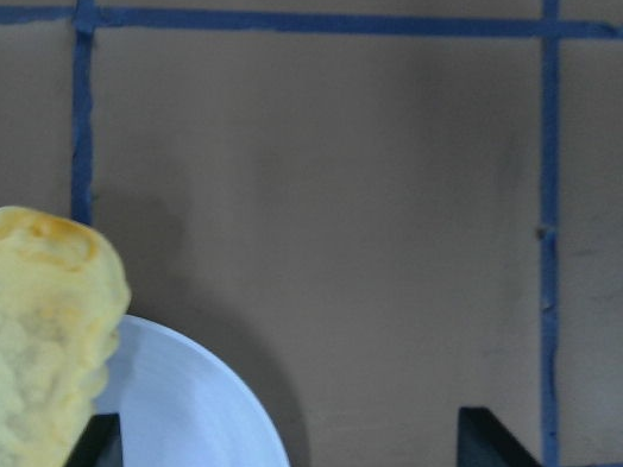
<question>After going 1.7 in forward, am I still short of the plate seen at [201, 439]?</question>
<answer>Yes</answer>
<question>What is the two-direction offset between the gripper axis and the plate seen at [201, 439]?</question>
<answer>Left: 1.3 in, down: 2.4 in</answer>
